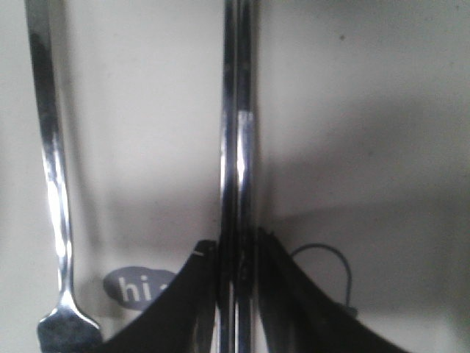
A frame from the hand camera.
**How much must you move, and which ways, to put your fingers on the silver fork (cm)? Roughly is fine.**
Left: 6 cm, down: 2 cm, back: 0 cm

